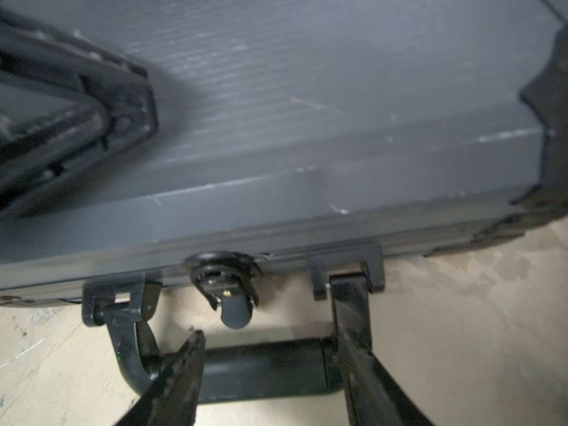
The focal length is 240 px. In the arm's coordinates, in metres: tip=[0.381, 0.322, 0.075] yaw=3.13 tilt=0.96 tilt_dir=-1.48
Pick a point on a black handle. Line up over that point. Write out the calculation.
Black handle: at (260, 369)
Spot straight below the gripper: (284, 347)
Offset right in the image ≈ -0.014 m
Offset up in the image ≈ -0.010 m
Image right, in the arm's axes = (cos(yaw), sin(yaw)) = (cos(3.13), sin(3.13)) = (-1.000, 0.012)
Image up, in the arm's axes = (-sin(yaw), cos(yaw)) = (-0.012, -1.000)
Move = offset right · image right + offset up · image up = -0.014 · (-1.000, 0.012) + (-0.010) · (-0.012, -1.000) = (0.014, 0.010) m
New position = tip + move = (0.381, 0.322) + (0.014, 0.010) = (0.395, 0.332) m
Length of the move = √(0.014² + 0.010²) = 0.017 m
Lined up to begin with (within 0.02 m)? 0.017 < 0.02, so yes
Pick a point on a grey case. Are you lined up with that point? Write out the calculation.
Grey case: at (305, 92)
Spot straight below the gripper: (284, 347)
Offset right in the image ≈ 0.016 m
Offset up in the image ≈ 0.072 m
Image right, in the arm's axes = (cos(yaw), sin(yaw)) = (cos(3.13), sin(3.13)) = (-1.000, 0.012)
Image up, in the arm's axes = (-sin(yaw), cos(yaw)) = (-0.012, -1.000)
Move = offset right · image right + offset up · image up = 0.016 · (-1.000, 0.012) + 0.072 · (-0.012, -1.000) = (-0.017, -0.072) m
New position = tip + move = (0.381, 0.322) + (-0.017, -0.072) = (0.364, 0.250) m
Length of the move = √((-0.017)² + (-0.072)²) = 0.074 m
Lined up (within 0.02 m)? 0.074 ≥ 0.02, so no
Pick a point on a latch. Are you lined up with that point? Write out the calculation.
Latch: at (227, 291)
Spot straight below the gripper: (284, 347)
Offset right in the image ≈ -0.025 m
Offset up in the image ≈ 0.023 m
Image right, in the arm's axes = (cos(yaw), sin(yaw)) = (cos(3.13), sin(3.13)) = (-1.000, 0.012)
Image up, in the arm's axes = (-sin(yaw), cos(yaw)) = (-0.012, -1.000)
Move = offset right · image right + offset up · image up = -0.025 · (-1.000, 0.012) + 0.023 · (-0.012, -1.000) = (0.025, -0.023) m
New position = tip + move = (0.381, 0.322) + (0.025, -0.023) = (0.406, 0.299) m
Length of the move = √(0.025² + (-0.023)²) = 0.034 m
Lined up (within 0.02 m)? 0.034 ≥ 0.02, so no
